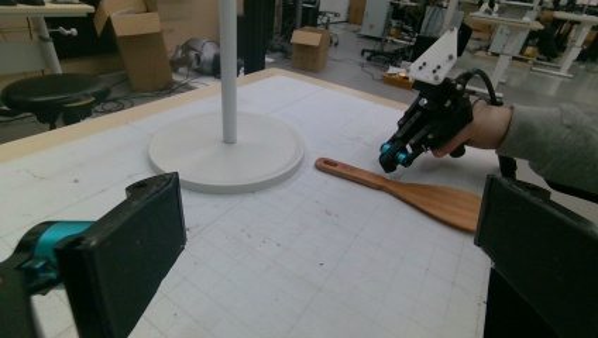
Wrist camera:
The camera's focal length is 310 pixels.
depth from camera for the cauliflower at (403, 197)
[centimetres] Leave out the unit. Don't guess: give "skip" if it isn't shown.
skip
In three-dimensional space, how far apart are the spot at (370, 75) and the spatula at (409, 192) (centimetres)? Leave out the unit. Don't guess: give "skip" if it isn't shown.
302.8
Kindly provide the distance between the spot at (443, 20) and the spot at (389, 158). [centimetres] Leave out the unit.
355.6
